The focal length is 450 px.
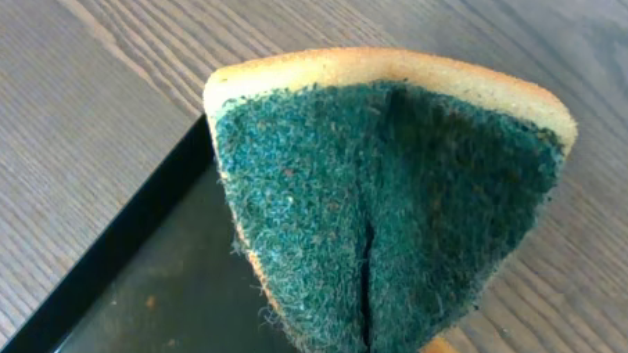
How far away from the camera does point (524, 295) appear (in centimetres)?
28.1

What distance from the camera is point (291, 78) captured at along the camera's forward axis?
0.063 metres

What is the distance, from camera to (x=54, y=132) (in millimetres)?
325

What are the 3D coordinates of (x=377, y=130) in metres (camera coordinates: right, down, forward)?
(0.009, -0.006, 0.063)

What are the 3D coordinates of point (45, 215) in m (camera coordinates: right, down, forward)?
(-0.173, 0.025, 0.310)

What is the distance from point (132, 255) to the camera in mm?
295

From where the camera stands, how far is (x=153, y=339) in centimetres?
28.4

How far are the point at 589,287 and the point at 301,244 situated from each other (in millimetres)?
291

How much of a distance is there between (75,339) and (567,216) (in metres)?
0.327

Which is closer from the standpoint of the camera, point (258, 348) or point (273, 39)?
point (258, 348)

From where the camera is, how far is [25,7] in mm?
352

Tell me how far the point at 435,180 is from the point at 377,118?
1.2cm

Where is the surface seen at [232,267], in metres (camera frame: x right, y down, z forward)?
(-0.051, 0.058, 0.293)

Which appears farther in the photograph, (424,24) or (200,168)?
(424,24)

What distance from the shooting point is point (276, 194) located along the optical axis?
65 mm

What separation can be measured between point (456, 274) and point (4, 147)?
1.138 ft

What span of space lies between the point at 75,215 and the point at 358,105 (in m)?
0.297

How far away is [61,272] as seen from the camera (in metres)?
0.300

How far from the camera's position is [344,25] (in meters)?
0.340

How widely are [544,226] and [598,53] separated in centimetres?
14.6

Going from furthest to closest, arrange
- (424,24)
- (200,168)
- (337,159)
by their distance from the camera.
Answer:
(424,24) → (200,168) → (337,159)

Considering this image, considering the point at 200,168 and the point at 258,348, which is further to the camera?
the point at 200,168

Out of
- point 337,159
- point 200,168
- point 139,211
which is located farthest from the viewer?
point 200,168
